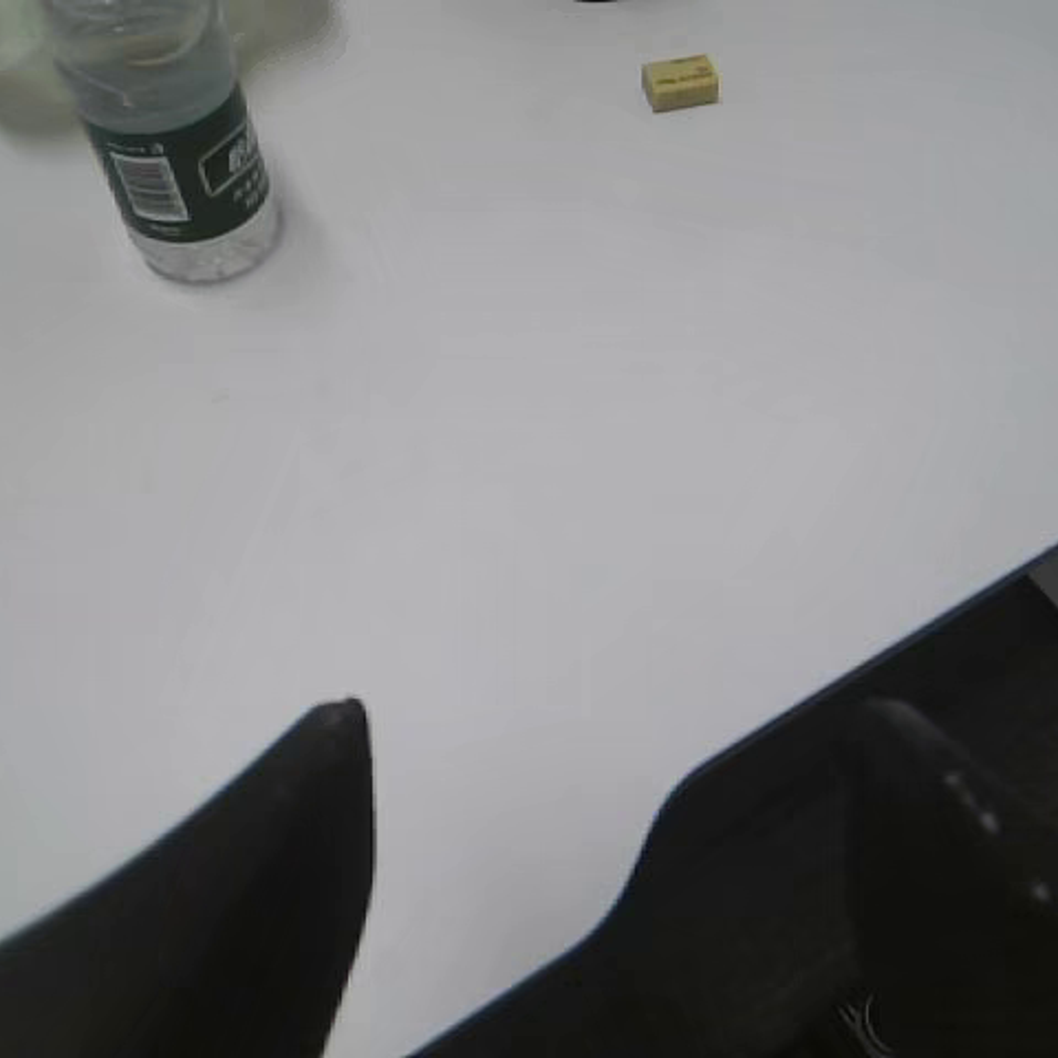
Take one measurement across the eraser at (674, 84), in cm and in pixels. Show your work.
Physical size ~ 3.4 cm
Opposite edges: (645, 89), (719, 77)
Size in pixels = sqrt((719 - 645)**2 + (89 - 77)**2) = 75 px
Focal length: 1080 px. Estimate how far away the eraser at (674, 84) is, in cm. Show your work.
Distance = focal length * physical size / size in pixels = 1080 * 3.4 / 75 = 49.0 cm
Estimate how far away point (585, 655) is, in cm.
35.2
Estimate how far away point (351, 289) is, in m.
0.435
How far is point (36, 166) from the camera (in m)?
0.467
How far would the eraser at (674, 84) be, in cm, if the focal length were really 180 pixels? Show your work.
Distance = focal length * physical size / size in pixels = 180 * 3.4 / 75 = 8.2 cm
